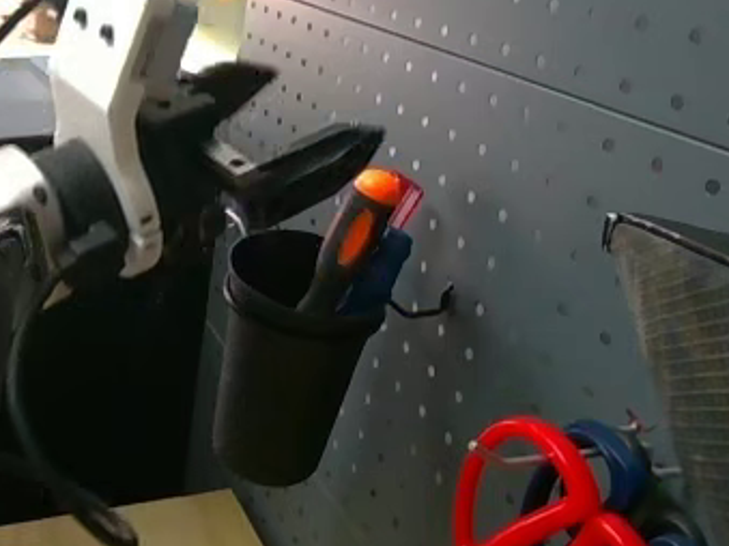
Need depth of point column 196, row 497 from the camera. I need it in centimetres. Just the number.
65.7

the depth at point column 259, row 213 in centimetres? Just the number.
31.8

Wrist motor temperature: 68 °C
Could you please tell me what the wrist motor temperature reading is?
The wrist motor temperature reading is 68 °C.

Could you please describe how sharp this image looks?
The image is somewhat soft and slightly blurry, with little fine detail.

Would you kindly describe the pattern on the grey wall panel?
The grey panel is covered with regularly spaced small holes.

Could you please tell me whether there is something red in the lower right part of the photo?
Yes, there is.

